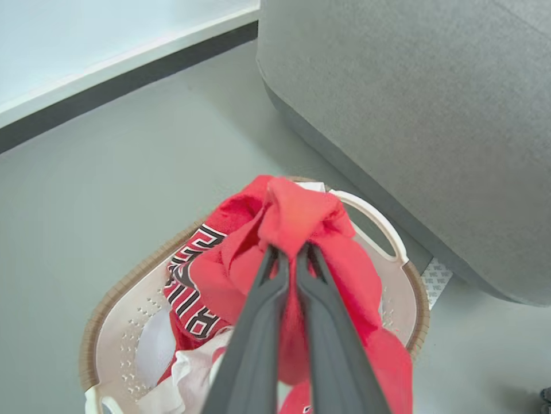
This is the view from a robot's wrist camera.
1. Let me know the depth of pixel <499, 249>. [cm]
Around 30.9 centimetres.
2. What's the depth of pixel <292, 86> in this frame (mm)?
Roughly 418 millimetres.
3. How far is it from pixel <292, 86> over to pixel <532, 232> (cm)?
Straight line: 34.7 centimetres.
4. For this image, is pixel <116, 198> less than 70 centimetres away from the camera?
yes
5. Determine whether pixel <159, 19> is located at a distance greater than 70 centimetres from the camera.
no
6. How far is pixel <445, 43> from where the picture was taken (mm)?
Pixel <445, 43> sits about 252 millimetres away.
